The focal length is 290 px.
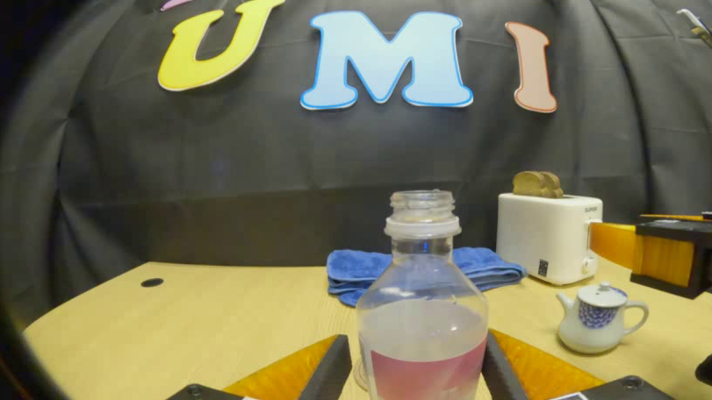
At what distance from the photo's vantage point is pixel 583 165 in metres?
0.45

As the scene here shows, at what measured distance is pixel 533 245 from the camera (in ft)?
1.25

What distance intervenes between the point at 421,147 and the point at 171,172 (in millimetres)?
571

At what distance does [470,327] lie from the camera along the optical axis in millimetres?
92

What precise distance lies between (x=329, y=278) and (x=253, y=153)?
31.4cm

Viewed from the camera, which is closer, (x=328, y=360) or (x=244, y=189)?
(x=328, y=360)

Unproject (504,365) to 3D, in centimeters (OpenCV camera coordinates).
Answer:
(5.9, 7.9, 8.4)

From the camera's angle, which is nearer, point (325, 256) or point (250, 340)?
point (250, 340)

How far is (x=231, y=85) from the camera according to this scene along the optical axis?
526 millimetres

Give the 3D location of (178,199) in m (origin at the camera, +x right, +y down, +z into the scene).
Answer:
(-0.422, -0.008, 0.559)

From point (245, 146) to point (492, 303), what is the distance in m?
0.54

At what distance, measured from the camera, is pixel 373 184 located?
19.92 inches

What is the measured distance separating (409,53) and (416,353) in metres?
0.56

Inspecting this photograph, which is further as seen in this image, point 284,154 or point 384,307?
point 284,154

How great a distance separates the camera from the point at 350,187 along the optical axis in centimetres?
51.1

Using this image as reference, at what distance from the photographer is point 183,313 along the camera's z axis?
333 millimetres

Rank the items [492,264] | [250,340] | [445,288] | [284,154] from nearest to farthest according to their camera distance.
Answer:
[445,288]
[250,340]
[492,264]
[284,154]

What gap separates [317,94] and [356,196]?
0.789 feet

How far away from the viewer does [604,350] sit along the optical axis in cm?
14.7

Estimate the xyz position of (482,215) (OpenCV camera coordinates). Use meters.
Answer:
(0.241, 0.032, 0.491)

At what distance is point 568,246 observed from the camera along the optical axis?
0.32 meters

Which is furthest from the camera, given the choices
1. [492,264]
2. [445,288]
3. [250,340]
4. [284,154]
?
[284,154]

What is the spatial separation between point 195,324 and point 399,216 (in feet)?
1.21
